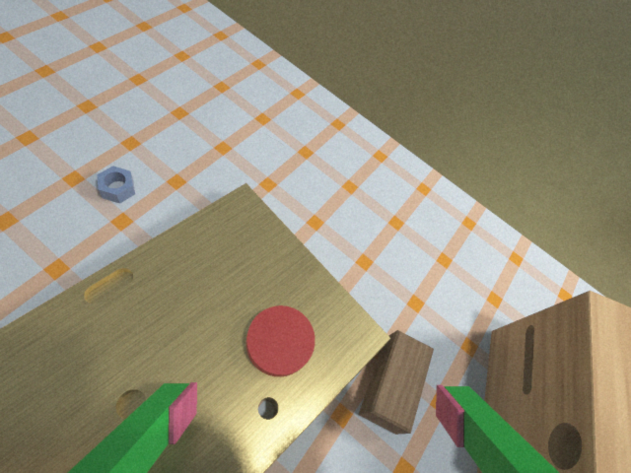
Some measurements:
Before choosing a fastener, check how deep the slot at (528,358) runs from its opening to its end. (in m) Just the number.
0.005

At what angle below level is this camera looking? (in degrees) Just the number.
59

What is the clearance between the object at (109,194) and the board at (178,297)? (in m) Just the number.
0.041

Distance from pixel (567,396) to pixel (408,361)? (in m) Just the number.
0.075

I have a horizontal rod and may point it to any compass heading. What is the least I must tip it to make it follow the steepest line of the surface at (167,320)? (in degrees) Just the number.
0

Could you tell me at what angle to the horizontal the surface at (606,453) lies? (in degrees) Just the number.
0

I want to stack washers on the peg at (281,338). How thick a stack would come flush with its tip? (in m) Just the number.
0.008

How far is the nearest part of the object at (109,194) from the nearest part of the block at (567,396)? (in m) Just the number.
0.252

